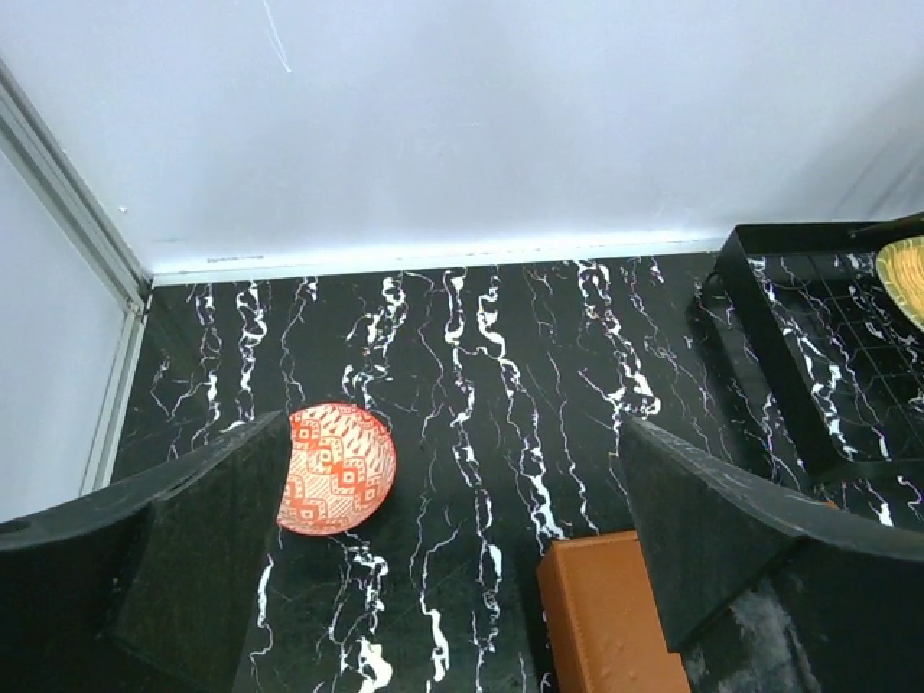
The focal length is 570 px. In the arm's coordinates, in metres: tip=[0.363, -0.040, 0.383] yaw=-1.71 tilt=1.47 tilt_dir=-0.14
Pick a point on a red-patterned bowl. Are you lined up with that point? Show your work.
Red-patterned bowl: pixel (344, 462)
Going straight down, the gripper lands at: (444, 635)
Offset right in the image ≈ -0.097 m
Offset up in the image ≈ 0.143 m
Image right, in the arm's axes = (cos(yaw), sin(yaw)) = (cos(-1.71), sin(-1.71)) = (-0.139, -0.990)
Image up, in the arm's axes = (-sin(yaw), cos(yaw)) = (0.990, -0.139)
Move = offset right × image right + offset up × image up = -0.097 × (-0.139, -0.990) + 0.143 × (0.990, -0.139) = (0.155, 0.076) m
Target = tip + move = (0.363, -0.040) + (0.155, 0.076) = (0.518, 0.036) m
Distance to move = √(0.155² + 0.076²) = 0.173 m
Lined up (within 0.02 m)? 0.173 ≥ 0.02, so no
